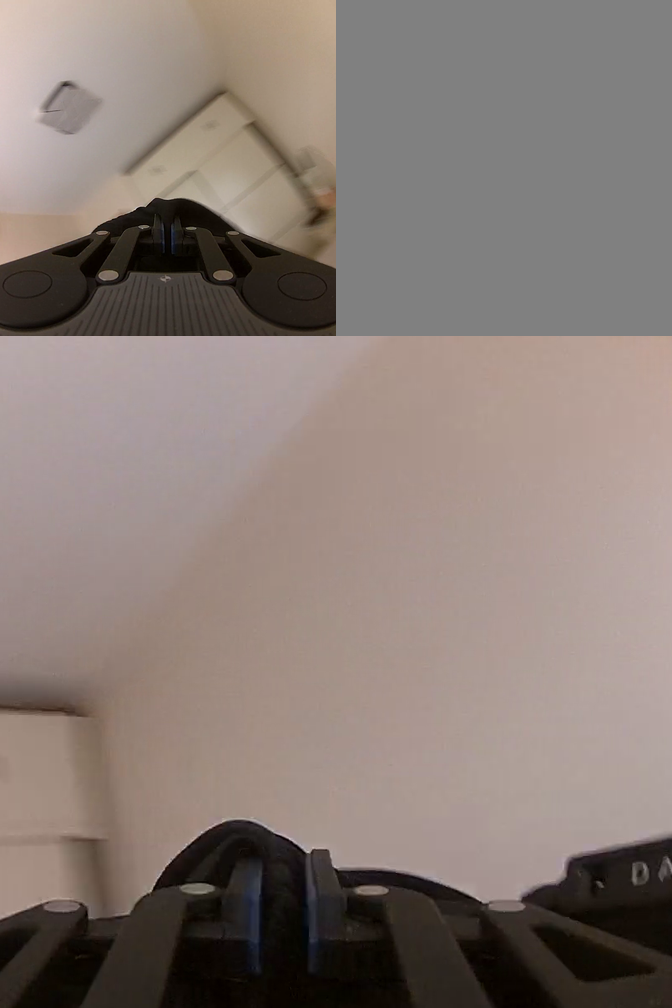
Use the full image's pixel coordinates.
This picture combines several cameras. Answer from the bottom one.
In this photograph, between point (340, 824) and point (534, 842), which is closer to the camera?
point (534, 842)

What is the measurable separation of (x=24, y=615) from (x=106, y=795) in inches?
31.53

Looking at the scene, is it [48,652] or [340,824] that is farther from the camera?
[48,652]

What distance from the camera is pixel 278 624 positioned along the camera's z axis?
1.59 meters

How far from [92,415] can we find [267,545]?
57.1cm

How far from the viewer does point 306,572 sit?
4.994 feet

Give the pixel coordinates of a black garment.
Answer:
[213, 842]

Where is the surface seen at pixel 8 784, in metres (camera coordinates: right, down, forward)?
(-1.196, 0.401, 2.031)

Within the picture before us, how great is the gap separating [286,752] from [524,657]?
694mm

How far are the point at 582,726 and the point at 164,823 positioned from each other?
1442 mm

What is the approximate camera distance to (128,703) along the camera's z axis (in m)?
2.17

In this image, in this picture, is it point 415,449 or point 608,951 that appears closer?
point 608,951

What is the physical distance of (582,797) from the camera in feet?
3.37

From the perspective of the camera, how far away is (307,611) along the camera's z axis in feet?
4.99

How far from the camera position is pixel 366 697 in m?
1.39

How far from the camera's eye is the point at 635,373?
3.053 ft

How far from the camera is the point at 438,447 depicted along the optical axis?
4.099 ft

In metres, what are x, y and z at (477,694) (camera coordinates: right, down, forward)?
(0.276, 0.042, 1.191)
